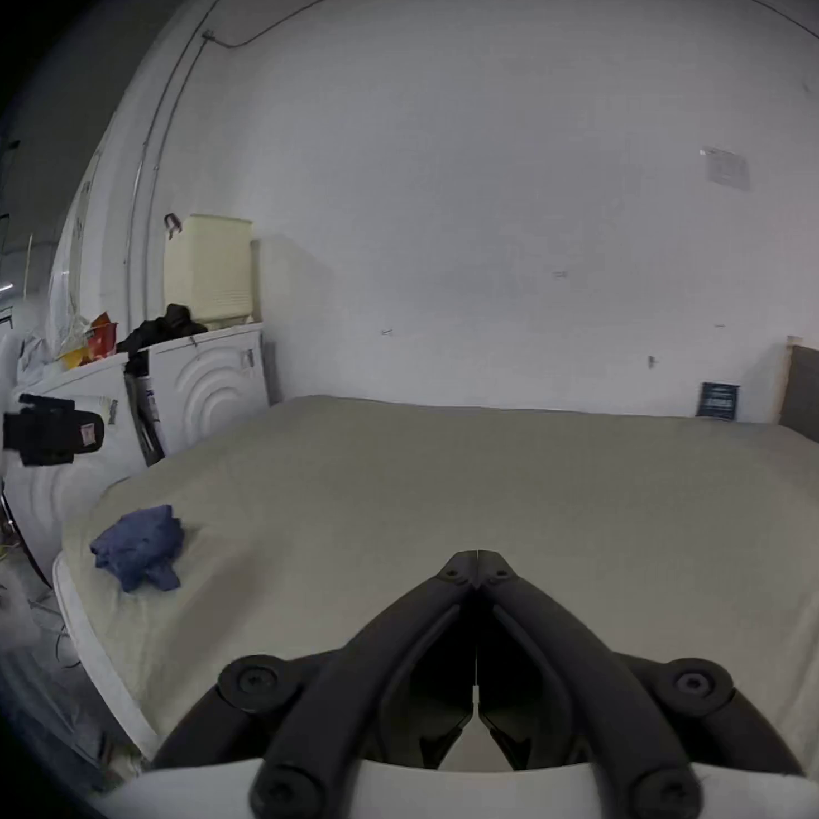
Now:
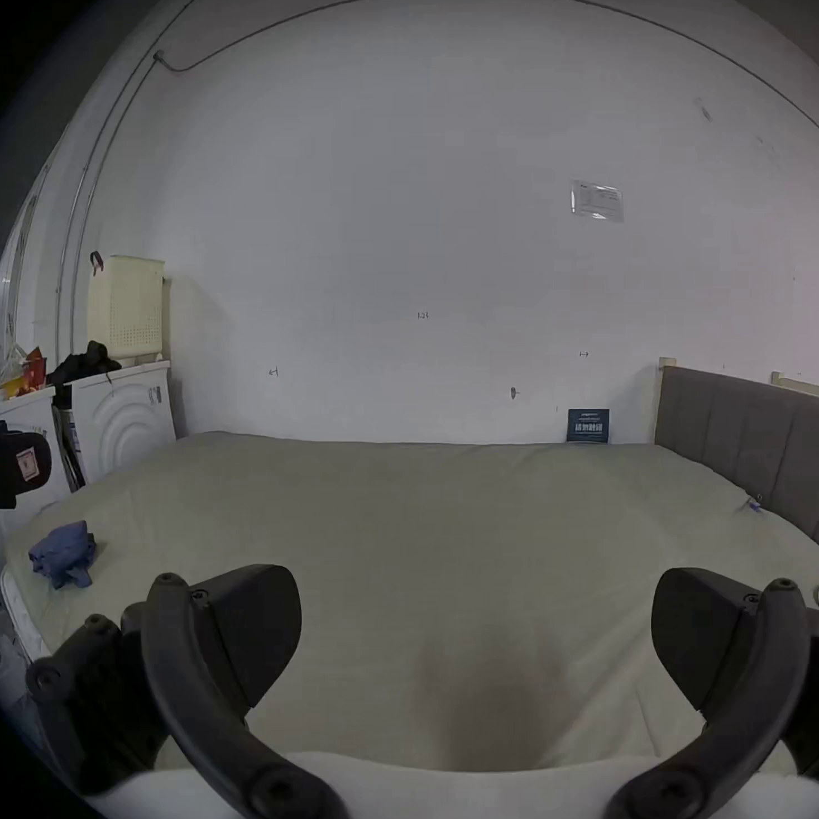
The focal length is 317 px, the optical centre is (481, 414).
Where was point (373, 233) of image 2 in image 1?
[499, 185]
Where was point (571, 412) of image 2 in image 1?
[704, 386]
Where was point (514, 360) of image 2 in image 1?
[652, 328]
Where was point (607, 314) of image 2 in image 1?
[739, 286]
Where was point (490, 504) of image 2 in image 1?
[662, 480]
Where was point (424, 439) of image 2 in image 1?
[554, 407]
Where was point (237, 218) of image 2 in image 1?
[334, 173]
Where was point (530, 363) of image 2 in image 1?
[667, 331]
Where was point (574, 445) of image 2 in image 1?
[707, 421]
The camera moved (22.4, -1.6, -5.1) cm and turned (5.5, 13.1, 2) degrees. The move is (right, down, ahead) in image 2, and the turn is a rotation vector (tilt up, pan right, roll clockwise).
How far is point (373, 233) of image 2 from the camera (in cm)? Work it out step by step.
In image 1: (499, 185)
Lens distortion: too large to triangulate
Estimated depth ~ 102.0 cm
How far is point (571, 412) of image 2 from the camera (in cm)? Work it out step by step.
In image 1: (704, 386)
Lens distortion: too large to triangulate
Estimated depth ~ 121.0 cm
